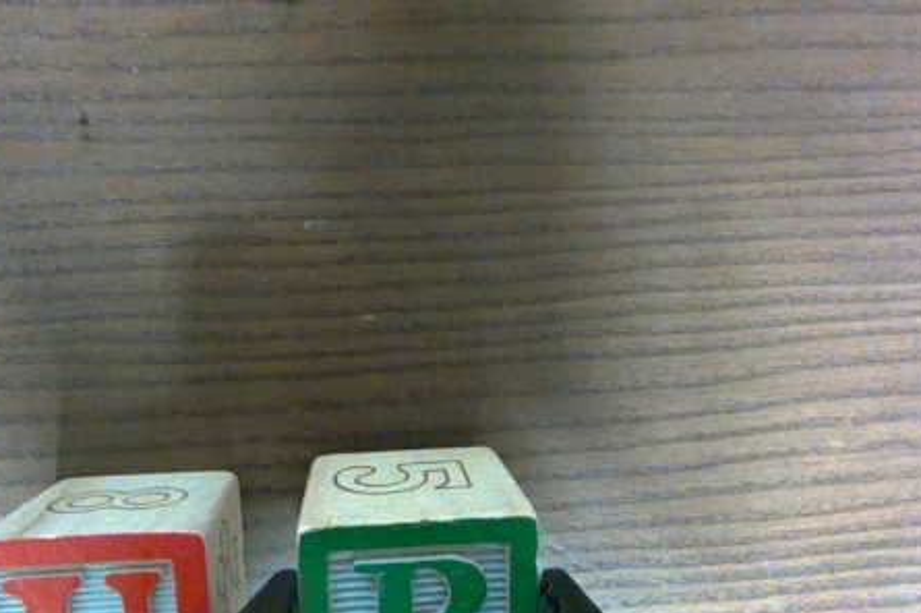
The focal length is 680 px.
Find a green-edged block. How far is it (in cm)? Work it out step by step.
Location: (419, 518)
Opposite edges: (300, 592), (537, 579)
Apparent span = sqrt((537 - 300)^2 + (592 - 579)^2) = 237 px
True span ≈ 2.8 cm
Distance = focal length * true span / apparent span = 680 * 2.8 / 237 = 8.0 cm
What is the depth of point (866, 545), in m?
0.128
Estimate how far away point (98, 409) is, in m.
0.110
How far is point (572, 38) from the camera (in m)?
0.112
